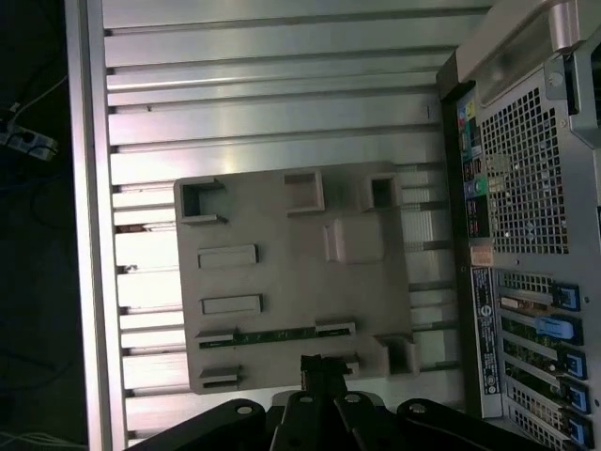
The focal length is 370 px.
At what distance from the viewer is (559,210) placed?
231 millimetres

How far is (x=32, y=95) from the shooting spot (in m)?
1.18

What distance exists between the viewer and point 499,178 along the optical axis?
11.61 inches

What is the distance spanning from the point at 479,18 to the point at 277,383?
0.42 m

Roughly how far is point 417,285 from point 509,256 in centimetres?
9.7

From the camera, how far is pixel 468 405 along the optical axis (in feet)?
1.15

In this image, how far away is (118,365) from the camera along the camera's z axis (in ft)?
1.17

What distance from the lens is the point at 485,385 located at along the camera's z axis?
0.35 meters

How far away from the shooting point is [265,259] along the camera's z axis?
35.7 cm

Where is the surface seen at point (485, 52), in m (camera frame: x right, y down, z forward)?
(0.140, -0.133, 0.275)

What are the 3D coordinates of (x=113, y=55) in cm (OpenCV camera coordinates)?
(-18.6, -17.6, 37.0)

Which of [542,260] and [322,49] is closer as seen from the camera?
[542,260]

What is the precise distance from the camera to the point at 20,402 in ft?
3.72

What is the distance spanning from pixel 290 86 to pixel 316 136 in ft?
0.18

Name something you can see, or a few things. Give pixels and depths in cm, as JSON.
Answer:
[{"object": "grey tray", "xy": [282, 225], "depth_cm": 35.8}]

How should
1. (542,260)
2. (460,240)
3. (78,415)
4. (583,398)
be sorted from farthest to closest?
(78,415) > (460,240) > (542,260) > (583,398)

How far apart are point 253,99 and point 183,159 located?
9.1cm
